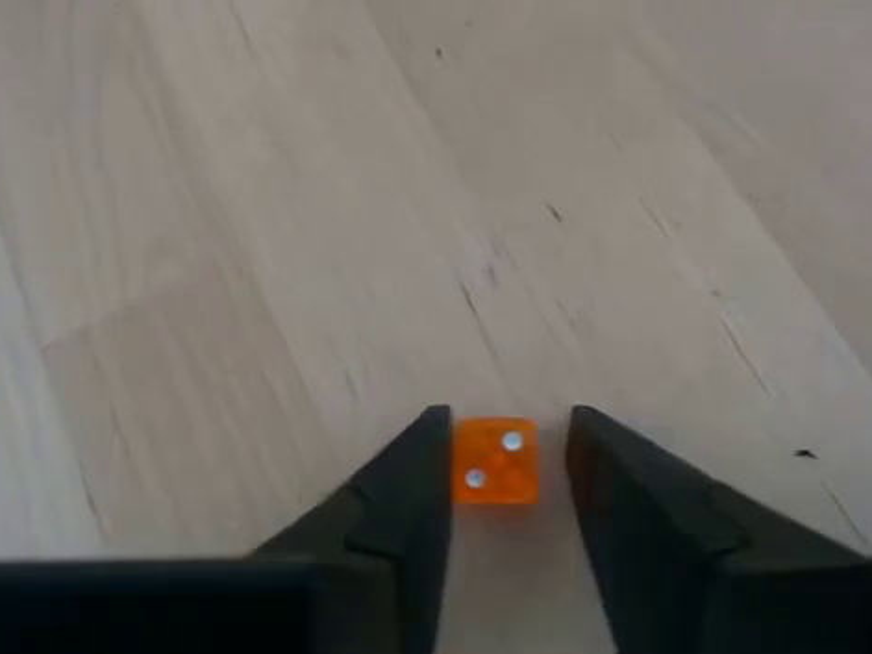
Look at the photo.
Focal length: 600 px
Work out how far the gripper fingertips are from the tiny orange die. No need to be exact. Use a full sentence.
The gap between the jaw tips and the tiny orange die is about 15 millimeters.
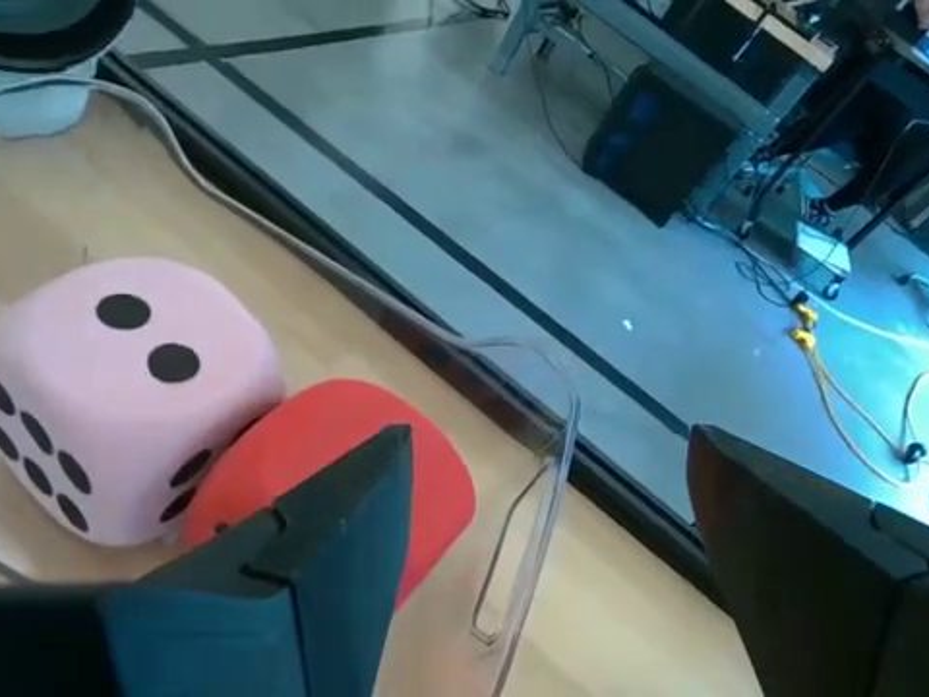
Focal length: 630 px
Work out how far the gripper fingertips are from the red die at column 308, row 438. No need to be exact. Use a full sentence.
The gap between the jaw tips and the red die at column 308, row 438 is about 136 millimeters.
